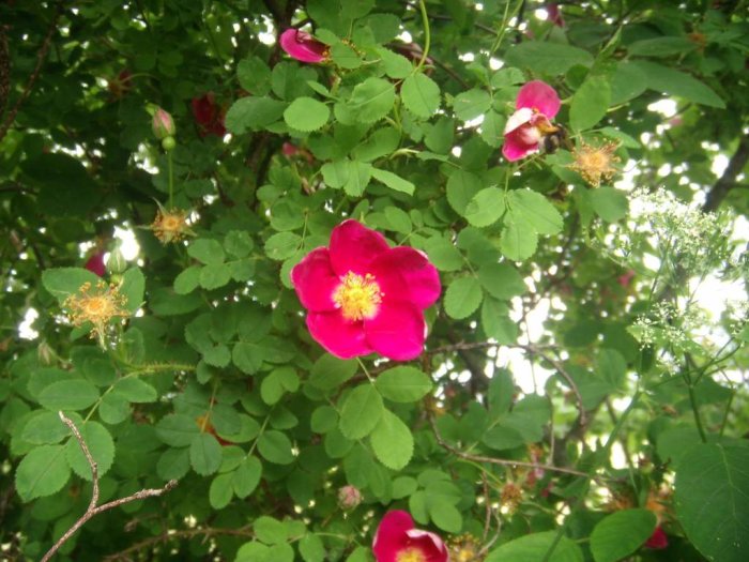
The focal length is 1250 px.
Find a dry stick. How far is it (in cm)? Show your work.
Pixel: (498, 459)
Endpoints: (434, 437), (587, 475)
Apparent size = √((587 - 434)² + (475 - 437)²) = 158 px
True size ≈ 6.9 cm
Depth = focal length · true size / apparent size = 1250 · 6.9 / 158 = 54.6 cm
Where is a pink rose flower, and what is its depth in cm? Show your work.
Pixel: (366, 294)
Endpoints: (303, 259), (425, 327)
Apparent size = √((425 - 303)² + (327 - 259)²) = 140 px
True size ≈ 5.5 cm
Depth = focal length · true size / apparent size = 1250 · 5.5 / 140 = 49.1 cm
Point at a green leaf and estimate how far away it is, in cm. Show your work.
Pixel: (678, 85)
Endpoints: (633, 63), (724, 104)
Apparent size = √((724 - 633)² + (104 - 63)²) = 100 px
True size ≈ 4.6 cm
Depth = focal length · true size / apparent size = 1250 · 4.6 / 100 = 57.5 cm
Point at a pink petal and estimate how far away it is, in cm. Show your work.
Pixel: (407, 276)
Endpoints: (377, 258), (439, 295)
Apparent size = √((439 - 377)² + (295 - 258)²) = 72 px
True size ≈ 2.9 cm
Depth = focal length · true size / apparent size = 1250 · 2.9 / 72 = 50.3 cm
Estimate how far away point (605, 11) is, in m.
0.660
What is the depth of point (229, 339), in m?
0.507
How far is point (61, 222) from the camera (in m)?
0.635
